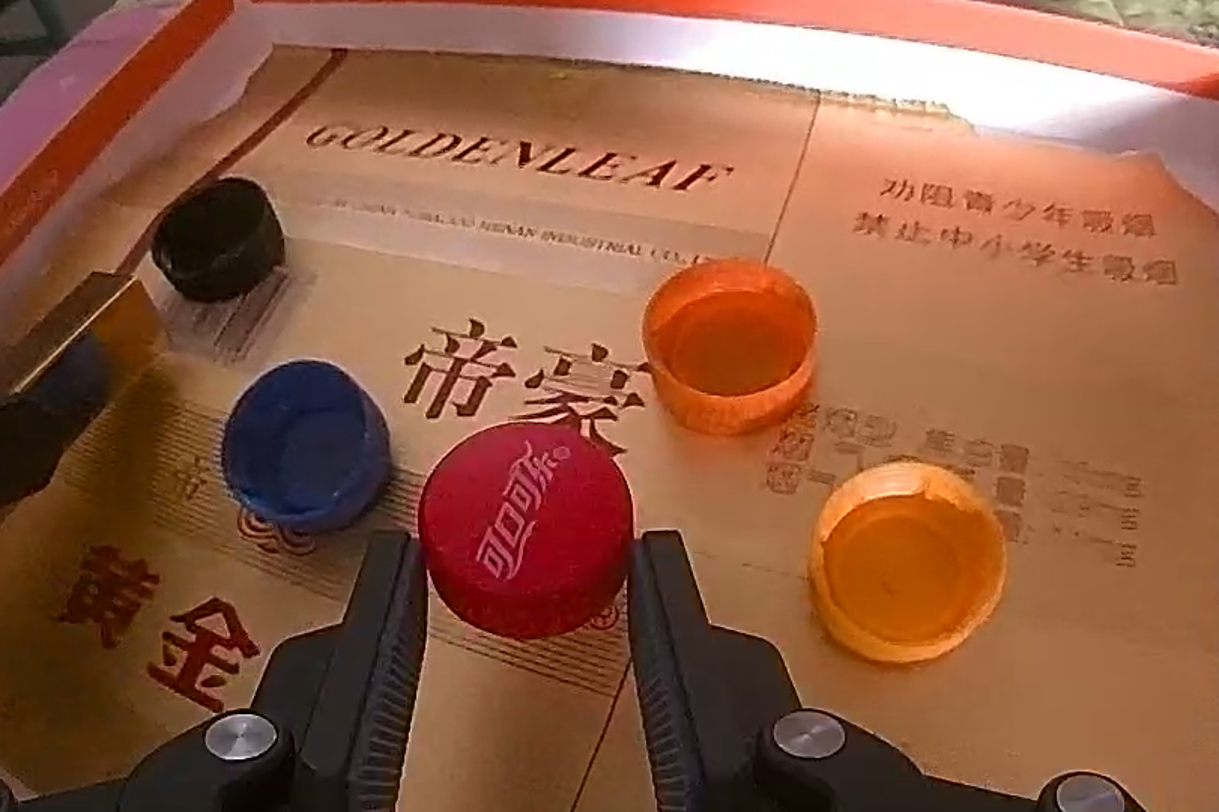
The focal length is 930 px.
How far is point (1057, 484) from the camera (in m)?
0.140
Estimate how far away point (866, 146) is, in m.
0.207
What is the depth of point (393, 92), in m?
0.259
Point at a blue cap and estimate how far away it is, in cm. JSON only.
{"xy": [304, 432], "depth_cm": 16.4}
